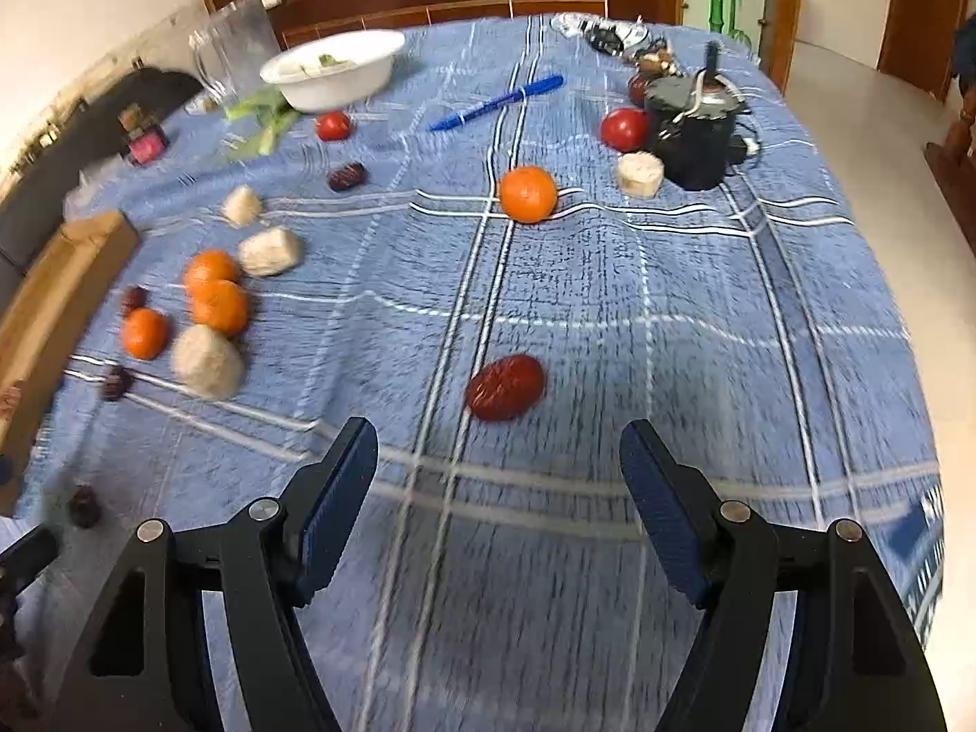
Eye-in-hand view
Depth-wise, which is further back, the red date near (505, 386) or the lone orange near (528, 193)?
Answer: Farther: the lone orange
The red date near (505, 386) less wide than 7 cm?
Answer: Yes.
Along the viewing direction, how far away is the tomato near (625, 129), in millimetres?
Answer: Somewhere near 246 mm.
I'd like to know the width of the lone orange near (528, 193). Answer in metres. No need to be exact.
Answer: Close to 0.03 m.
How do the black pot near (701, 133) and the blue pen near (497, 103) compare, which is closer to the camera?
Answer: The black pot is the nearer one.
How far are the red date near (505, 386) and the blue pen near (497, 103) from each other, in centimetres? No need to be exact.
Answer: Approximately 26 cm.
